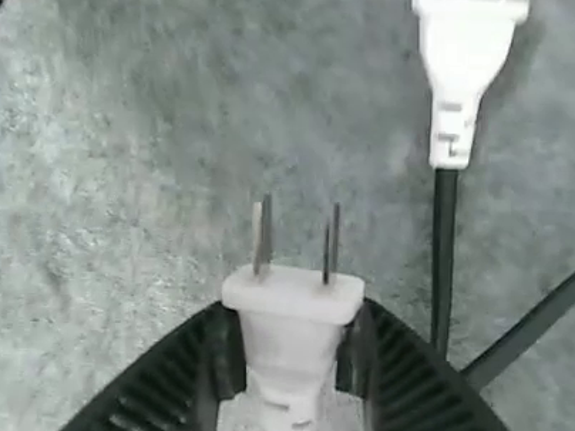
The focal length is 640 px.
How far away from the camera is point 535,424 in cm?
17.8

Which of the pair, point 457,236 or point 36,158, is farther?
point 36,158

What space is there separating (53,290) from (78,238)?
21mm

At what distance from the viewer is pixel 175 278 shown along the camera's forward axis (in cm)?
19.3

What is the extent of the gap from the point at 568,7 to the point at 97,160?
0.131 m

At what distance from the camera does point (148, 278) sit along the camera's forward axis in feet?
0.642

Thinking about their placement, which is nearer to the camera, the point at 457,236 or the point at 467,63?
the point at 467,63

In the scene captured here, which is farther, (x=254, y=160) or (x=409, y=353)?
(x=254, y=160)

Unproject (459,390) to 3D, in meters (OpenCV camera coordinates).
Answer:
(0.026, 0.026, 0.096)

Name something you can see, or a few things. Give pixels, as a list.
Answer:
- white two-prong plug (291, 319)

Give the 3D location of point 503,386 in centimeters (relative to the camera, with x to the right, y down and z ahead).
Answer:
(6.0, 4.8, 17.7)

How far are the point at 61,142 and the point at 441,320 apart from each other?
4.67 inches

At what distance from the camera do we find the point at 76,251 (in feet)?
0.653

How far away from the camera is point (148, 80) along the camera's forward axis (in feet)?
0.579

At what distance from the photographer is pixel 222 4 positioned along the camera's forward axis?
165 millimetres

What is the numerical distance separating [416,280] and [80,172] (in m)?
0.102

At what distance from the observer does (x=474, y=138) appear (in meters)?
0.160

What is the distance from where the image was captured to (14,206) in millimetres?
199
